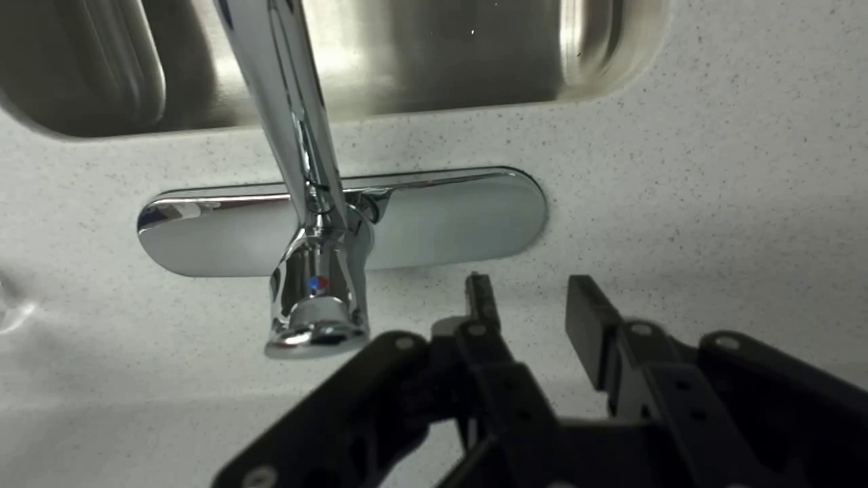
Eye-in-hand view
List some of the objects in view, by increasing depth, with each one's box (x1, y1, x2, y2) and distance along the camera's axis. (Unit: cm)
chrome faucet: [215, 0, 372, 359], 21.7 cm
stainless steel sink: [0, 0, 669, 137], 36.8 cm

